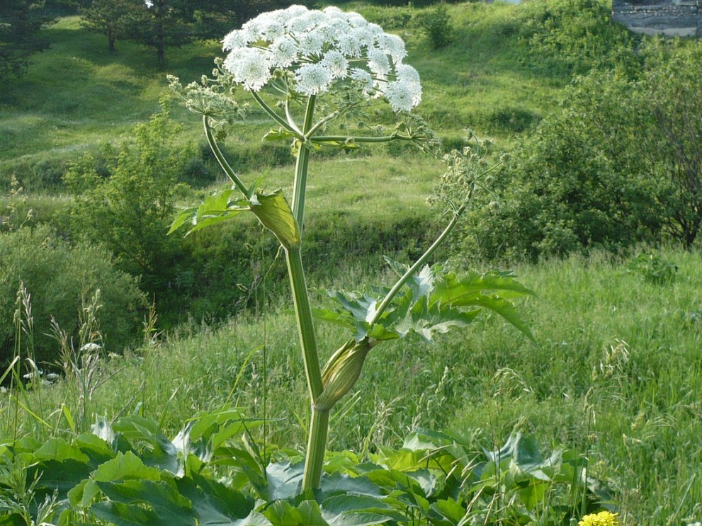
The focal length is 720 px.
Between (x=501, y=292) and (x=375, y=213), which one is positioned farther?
(x=375, y=213)

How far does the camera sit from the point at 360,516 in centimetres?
177

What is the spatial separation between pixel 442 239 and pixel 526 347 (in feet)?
13.2

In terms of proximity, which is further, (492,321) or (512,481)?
(492,321)

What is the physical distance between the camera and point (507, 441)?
8.04 feet

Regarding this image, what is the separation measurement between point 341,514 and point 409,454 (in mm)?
677

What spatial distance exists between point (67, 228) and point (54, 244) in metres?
2.79

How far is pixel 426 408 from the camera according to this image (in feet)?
16.3

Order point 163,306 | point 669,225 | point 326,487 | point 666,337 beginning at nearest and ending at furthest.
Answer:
point 326,487 → point 666,337 → point 669,225 → point 163,306

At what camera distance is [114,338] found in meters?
16.0

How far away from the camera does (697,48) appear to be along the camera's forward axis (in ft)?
101

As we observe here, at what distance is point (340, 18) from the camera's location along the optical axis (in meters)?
2.39

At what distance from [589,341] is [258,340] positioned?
3079mm

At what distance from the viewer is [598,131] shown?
1511 cm

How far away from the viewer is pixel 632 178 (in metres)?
14.4

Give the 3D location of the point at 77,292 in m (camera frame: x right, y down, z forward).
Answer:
(-6.11, 0.67, 16.24)

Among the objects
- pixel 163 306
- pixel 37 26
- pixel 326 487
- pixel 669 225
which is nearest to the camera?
pixel 326 487

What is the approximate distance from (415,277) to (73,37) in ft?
171

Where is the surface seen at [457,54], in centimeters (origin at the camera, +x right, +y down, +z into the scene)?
(587, -1146, 3995)

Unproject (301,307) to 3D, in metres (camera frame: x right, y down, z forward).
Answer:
(-0.15, 0.13, 2.16)

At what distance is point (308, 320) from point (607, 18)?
129 feet

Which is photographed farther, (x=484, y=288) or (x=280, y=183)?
(x=280, y=183)

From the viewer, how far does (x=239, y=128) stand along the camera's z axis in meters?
31.3
